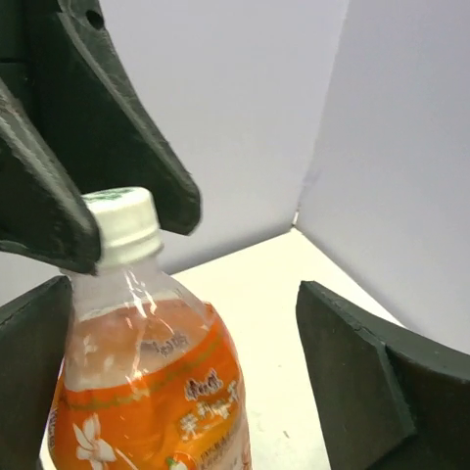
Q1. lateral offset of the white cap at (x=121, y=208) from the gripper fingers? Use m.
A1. left: 0.015

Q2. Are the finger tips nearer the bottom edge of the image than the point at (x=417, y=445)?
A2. no

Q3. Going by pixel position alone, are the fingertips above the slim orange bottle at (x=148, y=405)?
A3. yes

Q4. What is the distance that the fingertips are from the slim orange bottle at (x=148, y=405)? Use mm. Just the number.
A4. 54

